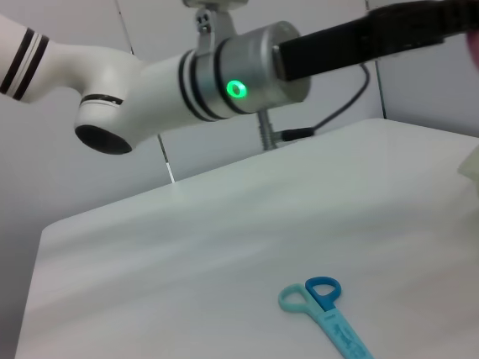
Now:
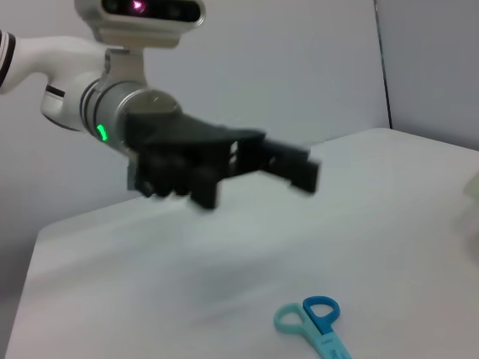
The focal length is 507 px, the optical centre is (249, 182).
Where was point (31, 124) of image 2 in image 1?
[30, 124]
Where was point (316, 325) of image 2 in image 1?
[319, 303]
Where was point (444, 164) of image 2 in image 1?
[438, 149]
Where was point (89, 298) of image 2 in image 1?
[95, 289]
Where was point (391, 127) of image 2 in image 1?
[385, 117]
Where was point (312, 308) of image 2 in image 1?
[314, 288]
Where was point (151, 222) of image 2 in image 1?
[152, 216]
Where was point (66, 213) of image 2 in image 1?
[67, 211]
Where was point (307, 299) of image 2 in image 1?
[309, 280]
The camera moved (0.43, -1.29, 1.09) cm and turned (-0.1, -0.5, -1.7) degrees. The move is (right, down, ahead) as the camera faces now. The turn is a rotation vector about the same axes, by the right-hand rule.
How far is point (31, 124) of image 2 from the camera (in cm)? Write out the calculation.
In image 1: (30, 124)
Lens distortion: small
With the camera's turn undone = (30, 124) rotated by (0.1, 0.5, 1.7) degrees = (37, 117)
Disparity in y = 117 − 124 = -7 px, too small to triangulate
Depth by eye ≈ 77.1 cm
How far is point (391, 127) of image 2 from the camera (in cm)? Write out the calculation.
In image 1: (385, 117)
Lens distortion: small
With the camera's turn undone = (385, 117) rotated by (0.1, 0.5, 1.7) degrees = (392, 120)
Disparity in y = 120 − 127 = -7 px, too small to triangulate
Depth by eye ≈ 91.9 cm
